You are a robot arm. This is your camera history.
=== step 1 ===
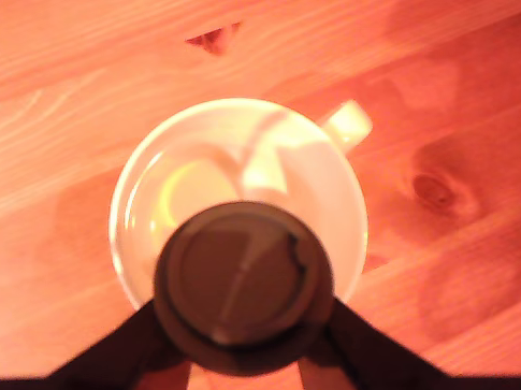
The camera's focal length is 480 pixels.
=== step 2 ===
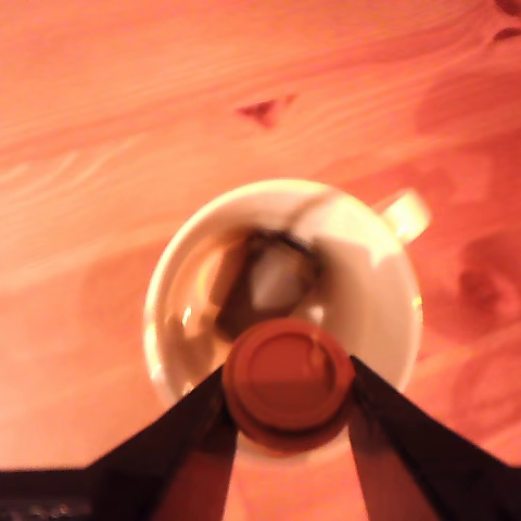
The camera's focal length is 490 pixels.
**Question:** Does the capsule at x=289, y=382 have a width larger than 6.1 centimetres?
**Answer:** No.

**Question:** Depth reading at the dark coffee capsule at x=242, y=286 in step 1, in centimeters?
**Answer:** Around 9.4 centimetres.

